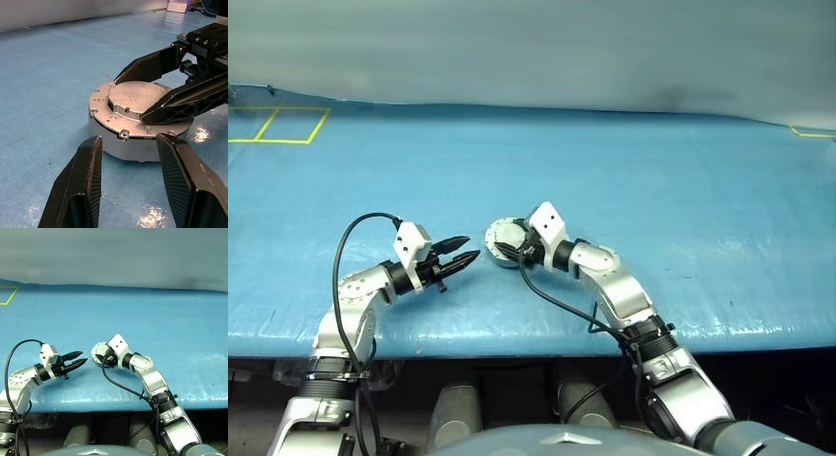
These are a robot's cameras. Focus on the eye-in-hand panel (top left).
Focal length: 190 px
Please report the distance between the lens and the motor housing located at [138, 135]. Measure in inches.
5.3 inches.
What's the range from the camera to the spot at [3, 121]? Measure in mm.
200 millimeters.
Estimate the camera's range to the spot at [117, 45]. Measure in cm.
43.5 centimeters.
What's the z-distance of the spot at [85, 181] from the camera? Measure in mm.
63 millimeters.
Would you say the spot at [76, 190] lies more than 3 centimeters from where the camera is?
Yes.
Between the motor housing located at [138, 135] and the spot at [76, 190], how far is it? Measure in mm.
81 millimeters.
